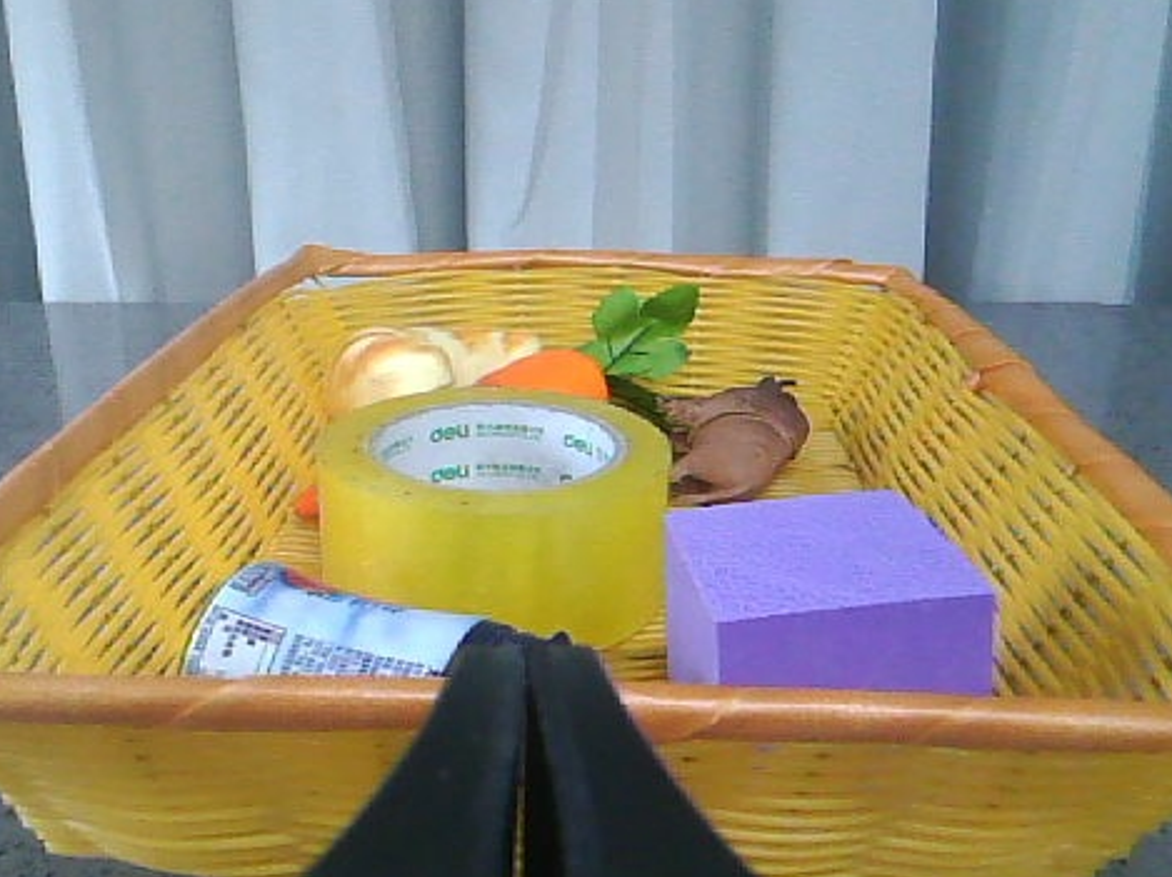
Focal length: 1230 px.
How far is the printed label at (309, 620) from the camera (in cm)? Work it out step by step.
True span ≈ 6.3 cm
Endpoints: (201, 620), (481, 620)
Span in pixels = 481 - 201 = 280 px
Distance = focal length × true span / span in pixels = 1230 × 6.3 / 280 = 27.7 cm
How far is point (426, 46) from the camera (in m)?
0.720
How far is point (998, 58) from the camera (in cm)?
69.9
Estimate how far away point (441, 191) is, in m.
0.762
